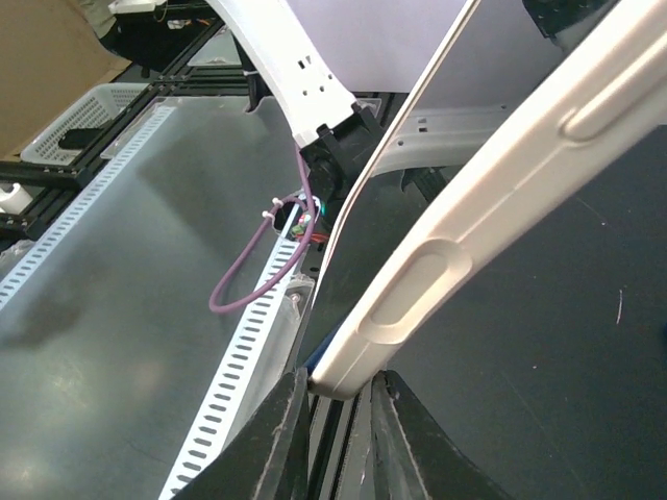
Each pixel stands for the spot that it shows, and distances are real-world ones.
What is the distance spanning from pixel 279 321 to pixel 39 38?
3333 millimetres

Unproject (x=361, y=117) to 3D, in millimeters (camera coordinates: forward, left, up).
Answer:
(418, -33, 138)

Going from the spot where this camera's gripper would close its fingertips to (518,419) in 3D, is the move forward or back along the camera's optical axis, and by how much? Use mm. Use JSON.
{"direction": "forward", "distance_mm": 261}

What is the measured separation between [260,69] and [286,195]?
0.687ft

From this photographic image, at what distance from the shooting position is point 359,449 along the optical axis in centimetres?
36.4

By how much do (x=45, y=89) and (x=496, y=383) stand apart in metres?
3.44

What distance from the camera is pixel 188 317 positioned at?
1.578 feet

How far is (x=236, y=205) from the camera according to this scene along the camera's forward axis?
594 millimetres

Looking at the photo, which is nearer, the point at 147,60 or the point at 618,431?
the point at 618,431

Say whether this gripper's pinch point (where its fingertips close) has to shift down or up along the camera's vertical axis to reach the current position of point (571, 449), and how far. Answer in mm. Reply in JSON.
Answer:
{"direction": "down", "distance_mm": 132}

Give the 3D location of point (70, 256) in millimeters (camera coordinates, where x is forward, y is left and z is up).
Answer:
(581, 373, -8)

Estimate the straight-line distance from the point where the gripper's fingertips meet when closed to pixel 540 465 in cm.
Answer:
32.5

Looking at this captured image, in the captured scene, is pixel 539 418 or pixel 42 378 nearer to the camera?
pixel 539 418

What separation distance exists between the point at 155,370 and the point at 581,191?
1.815 feet

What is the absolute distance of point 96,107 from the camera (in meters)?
1.19

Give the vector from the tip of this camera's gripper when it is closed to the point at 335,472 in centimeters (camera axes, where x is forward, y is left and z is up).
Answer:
(26.1, -0.2, -16.1)

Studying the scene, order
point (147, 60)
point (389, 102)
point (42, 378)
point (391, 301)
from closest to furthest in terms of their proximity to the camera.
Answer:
point (391, 301), point (42, 378), point (389, 102), point (147, 60)

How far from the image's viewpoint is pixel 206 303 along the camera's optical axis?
49.1cm

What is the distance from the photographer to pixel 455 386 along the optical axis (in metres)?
0.38

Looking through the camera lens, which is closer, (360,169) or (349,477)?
(349,477)

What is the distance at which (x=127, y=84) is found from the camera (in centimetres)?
117.7

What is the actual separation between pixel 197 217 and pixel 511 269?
0.42m

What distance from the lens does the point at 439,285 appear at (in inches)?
2.80

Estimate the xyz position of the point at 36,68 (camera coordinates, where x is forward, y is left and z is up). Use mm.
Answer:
(2729, 1979, 1240)

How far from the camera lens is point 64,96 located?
9.512 feet

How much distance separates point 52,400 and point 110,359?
0.07 metres

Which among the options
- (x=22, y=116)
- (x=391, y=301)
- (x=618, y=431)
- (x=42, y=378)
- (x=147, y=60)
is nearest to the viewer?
(x=391, y=301)
